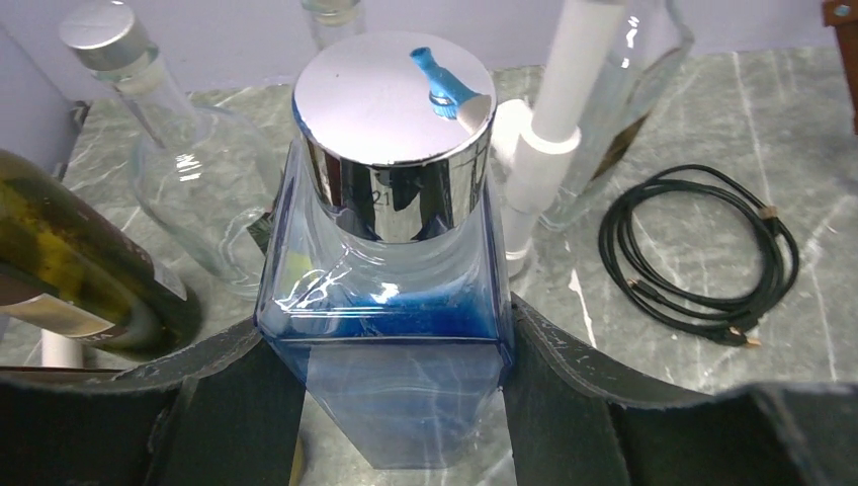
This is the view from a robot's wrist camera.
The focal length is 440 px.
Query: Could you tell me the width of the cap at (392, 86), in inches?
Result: Something like 1.2 inches.
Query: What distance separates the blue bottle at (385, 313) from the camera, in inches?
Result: The depth is 3.6 inches.
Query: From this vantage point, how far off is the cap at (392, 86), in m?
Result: I'd say 0.079 metres.
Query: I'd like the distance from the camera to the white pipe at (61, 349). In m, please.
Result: Roughly 0.342 metres from the viewpoint.
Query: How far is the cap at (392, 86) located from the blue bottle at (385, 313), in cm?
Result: Somewhere around 4.4 centimetres.
